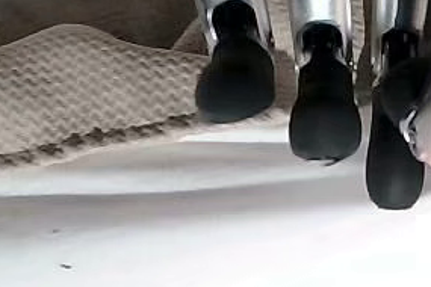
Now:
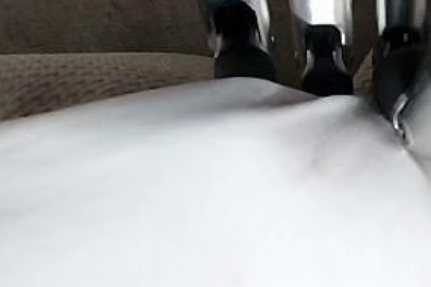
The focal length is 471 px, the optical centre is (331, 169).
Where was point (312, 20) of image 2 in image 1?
moved
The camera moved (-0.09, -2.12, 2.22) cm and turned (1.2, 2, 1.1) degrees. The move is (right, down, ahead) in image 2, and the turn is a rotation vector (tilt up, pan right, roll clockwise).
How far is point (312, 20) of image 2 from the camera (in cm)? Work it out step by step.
In image 1: it moved, so can't triangulate
Estimated depth: about 12.8 cm
